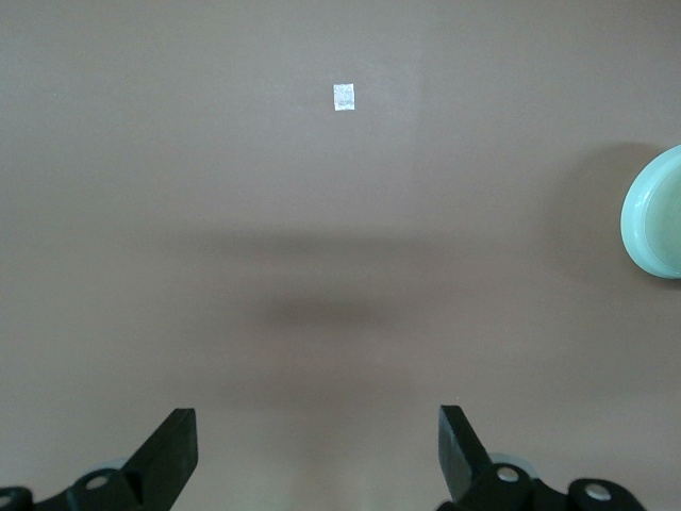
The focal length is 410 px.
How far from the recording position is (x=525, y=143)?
0.51 metres

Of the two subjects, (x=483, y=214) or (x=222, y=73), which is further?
(x=483, y=214)

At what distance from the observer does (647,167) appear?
515 mm

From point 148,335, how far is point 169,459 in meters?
0.49

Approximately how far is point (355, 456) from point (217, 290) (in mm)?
330

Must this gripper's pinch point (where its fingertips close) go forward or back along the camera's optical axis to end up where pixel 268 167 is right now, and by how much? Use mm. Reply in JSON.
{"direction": "forward", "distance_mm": 343}

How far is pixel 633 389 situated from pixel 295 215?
1.831 ft

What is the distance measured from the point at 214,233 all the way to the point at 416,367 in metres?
0.33

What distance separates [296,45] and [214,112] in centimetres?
12.3

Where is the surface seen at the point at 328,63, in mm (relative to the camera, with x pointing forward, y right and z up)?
(476, -18, 228)

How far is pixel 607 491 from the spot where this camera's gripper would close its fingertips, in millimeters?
100

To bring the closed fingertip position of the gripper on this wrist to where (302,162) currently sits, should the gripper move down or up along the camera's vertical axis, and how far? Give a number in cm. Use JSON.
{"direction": "up", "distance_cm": 18.2}

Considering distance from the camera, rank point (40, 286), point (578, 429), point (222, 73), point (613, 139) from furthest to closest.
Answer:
1. point (578, 429)
2. point (40, 286)
3. point (613, 139)
4. point (222, 73)

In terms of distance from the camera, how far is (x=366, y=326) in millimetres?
569

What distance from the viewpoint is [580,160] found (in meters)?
0.51

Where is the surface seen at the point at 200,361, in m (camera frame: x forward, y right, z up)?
(0.579, -0.202, -0.143)

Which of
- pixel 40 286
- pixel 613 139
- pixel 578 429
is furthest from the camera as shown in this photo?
pixel 578 429

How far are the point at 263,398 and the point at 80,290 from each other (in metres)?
0.29

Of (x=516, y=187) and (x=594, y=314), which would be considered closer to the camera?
(x=516, y=187)

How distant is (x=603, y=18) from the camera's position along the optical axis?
0.47 m

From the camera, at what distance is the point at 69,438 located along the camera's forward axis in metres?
0.61

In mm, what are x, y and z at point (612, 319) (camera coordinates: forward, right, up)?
(576, 378, -84)

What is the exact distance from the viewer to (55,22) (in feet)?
1.51

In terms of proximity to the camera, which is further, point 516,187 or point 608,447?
point 608,447

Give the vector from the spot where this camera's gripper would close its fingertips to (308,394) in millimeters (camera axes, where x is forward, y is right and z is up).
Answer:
(432, -41, -132)

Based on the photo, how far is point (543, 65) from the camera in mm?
482

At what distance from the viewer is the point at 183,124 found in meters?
0.49
